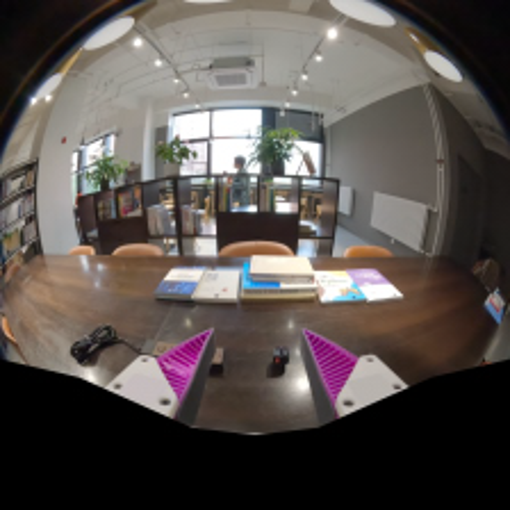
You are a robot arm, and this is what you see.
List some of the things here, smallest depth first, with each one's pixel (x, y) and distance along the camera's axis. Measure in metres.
book: [251, 285], 0.693 m
book: [374, 288], 0.732 m
book: [181, 283], 0.734 m
book: [262, 267], 0.747 m
book: [215, 285], 0.753 m
book: [331, 285], 0.767 m
orange chair: [128, 249], 1.105 m
orange chair: [240, 249], 1.123 m
orange chair: [356, 251], 1.144 m
green potted plant: [105, 167], 1.670 m
green potted plant: [272, 149], 1.684 m
green potted plant: [176, 151], 1.848 m
white radiator: [401, 219], 2.589 m
white radiator: [344, 194], 4.774 m

